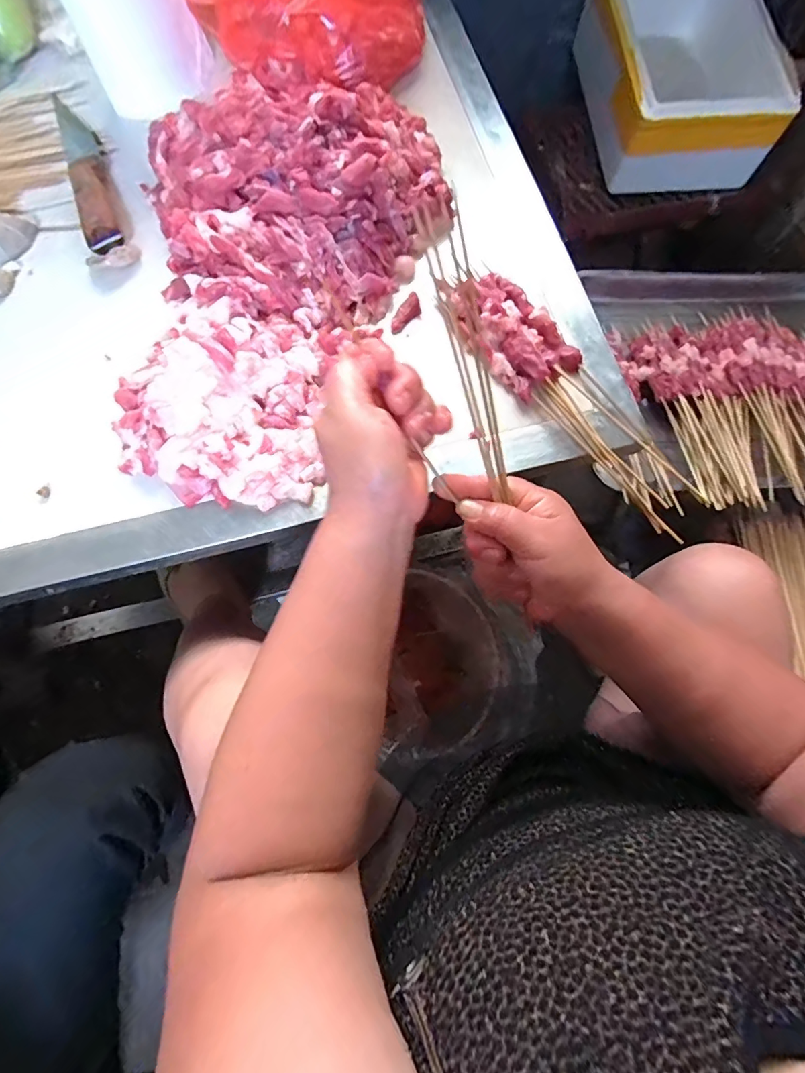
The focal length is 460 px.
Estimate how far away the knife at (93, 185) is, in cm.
45.2
